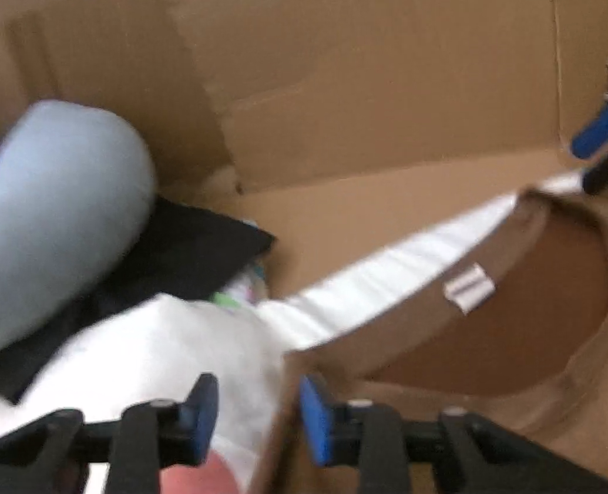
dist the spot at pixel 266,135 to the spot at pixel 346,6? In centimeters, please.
13.6 cm
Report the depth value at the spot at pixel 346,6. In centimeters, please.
29.3 cm
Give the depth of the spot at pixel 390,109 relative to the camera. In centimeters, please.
35.1 cm
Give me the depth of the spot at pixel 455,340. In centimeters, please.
20.3 cm
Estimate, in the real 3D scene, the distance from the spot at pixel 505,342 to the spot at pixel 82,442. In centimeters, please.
19.0 cm
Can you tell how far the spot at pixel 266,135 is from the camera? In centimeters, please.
37.5 cm
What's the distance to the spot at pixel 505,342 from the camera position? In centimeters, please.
19.5 cm
